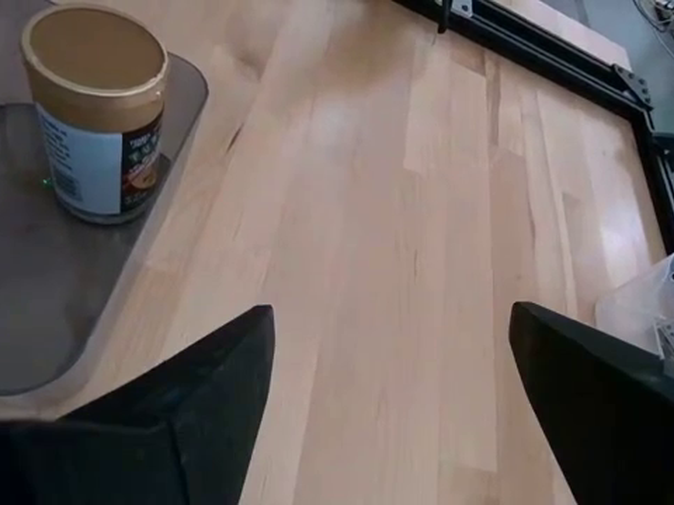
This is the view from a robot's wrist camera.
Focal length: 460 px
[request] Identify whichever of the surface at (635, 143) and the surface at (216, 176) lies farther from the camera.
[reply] the surface at (635, 143)
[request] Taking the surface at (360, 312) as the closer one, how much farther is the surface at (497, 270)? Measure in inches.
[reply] 2.7 inches
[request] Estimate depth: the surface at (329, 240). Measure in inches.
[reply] 13.6 inches
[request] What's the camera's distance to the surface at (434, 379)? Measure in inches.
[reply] 12.8 inches
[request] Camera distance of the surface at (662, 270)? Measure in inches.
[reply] 14.4 inches
